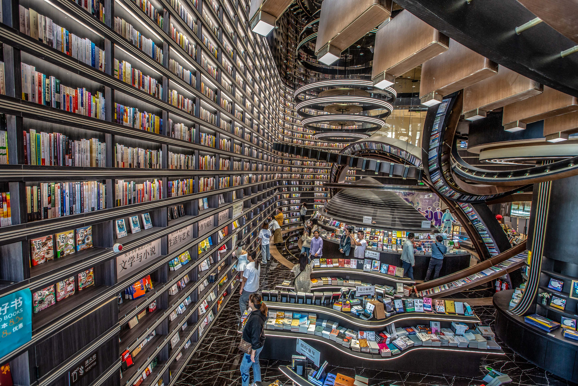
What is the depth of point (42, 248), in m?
2.07
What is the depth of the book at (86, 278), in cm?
247.5
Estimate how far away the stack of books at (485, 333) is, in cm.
412.1
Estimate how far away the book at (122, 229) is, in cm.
284.2
